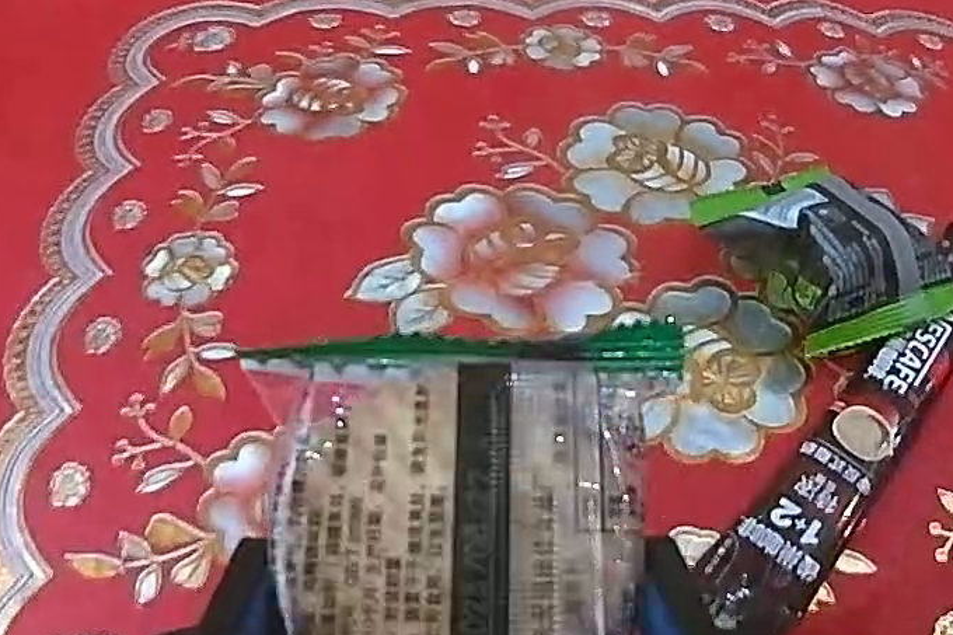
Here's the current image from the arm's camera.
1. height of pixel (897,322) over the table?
1.5 centimetres
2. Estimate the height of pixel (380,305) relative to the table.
0.0 centimetres
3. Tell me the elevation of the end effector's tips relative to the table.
5.3 centimetres
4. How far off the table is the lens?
18.0 centimetres
